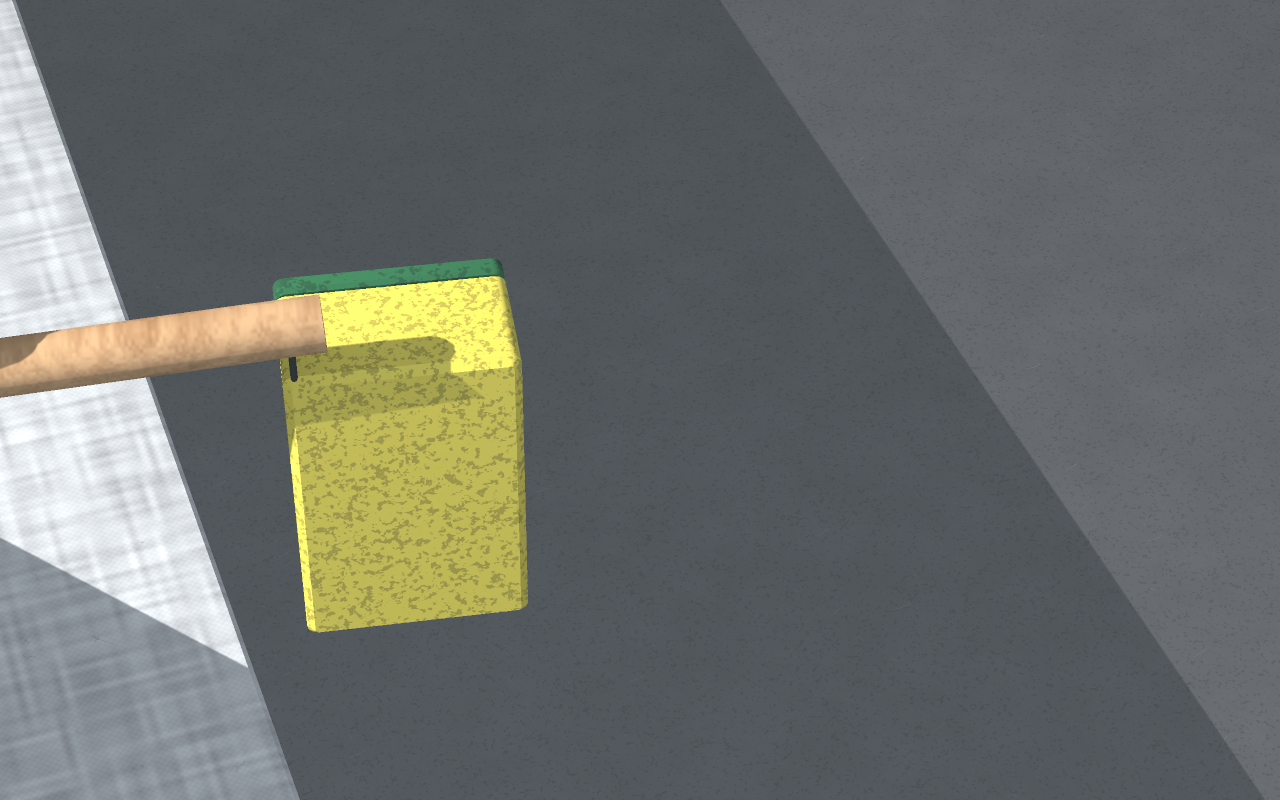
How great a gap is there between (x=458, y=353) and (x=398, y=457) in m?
0.032

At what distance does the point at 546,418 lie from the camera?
2302 millimetres

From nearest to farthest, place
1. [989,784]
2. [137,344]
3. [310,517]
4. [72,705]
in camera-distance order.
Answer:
[137,344] → [310,517] → [72,705] → [989,784]

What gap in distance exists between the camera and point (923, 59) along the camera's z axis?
8.779 ft

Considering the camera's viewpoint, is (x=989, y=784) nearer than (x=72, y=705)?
No

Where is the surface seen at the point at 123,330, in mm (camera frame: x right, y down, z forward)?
(-118, -16, 644)

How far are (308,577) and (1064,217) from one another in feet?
6.109

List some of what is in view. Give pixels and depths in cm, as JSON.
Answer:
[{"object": "sponge", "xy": [408, 447], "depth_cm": 68.1}]

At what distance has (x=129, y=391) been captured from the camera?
1213 mm

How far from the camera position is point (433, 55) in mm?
2680

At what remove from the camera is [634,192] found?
2.524 metres

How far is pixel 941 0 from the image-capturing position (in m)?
2.749

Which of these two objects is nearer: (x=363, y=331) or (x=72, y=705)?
(x=363, y=331)

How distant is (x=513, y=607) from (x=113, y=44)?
2.061 meters

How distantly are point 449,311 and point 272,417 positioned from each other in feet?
5.387

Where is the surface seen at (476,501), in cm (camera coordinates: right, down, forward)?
(-4.0, 2.5, 69.7)

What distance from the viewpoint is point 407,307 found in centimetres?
68.2

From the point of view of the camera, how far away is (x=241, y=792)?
41.28 inches
